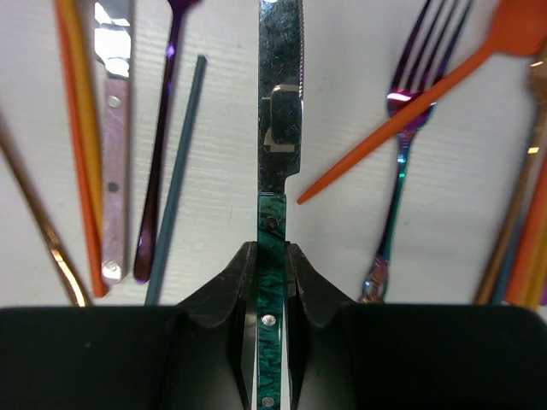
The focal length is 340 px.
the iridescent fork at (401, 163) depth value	19 centimeters
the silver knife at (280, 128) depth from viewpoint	12 centimeters
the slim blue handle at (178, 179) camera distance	19 centimeters
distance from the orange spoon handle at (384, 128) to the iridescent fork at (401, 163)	2 centimeters
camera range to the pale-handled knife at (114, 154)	19 centimeters
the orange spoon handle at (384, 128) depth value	18 centimeters
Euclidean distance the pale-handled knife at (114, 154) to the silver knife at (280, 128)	11 centimeters
